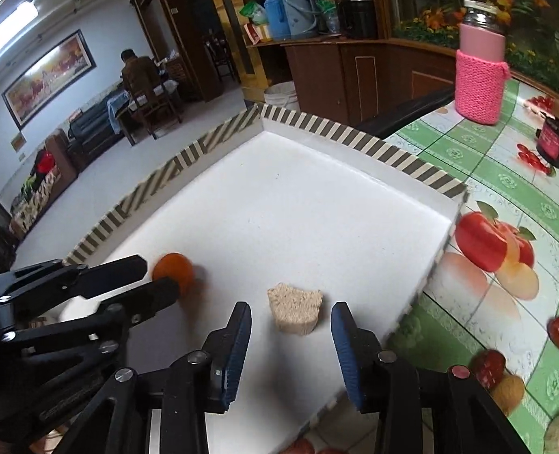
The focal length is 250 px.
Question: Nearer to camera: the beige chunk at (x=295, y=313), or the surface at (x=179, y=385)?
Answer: the surface at (x=179, y=385)

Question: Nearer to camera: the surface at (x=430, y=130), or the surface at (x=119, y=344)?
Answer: the surface at (x=119, y=344)

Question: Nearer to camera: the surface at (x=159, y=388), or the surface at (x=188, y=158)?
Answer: the surface at (x=159, y=388)

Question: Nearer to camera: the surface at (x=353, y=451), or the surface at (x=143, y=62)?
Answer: the surface at (x=353, y=451)

